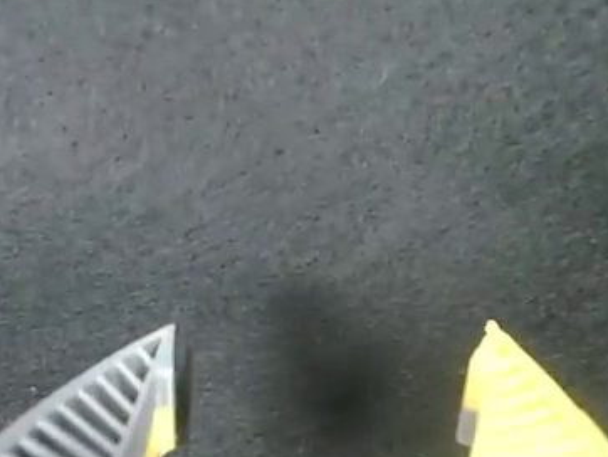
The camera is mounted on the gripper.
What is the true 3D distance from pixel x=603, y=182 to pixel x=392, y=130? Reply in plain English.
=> ~43 mm
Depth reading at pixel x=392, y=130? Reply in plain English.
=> Estimated at 155 mm.
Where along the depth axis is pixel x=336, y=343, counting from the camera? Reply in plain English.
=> It's 168 mm away.
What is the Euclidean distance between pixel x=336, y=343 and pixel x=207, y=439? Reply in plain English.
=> Around 38 mm, point to point.
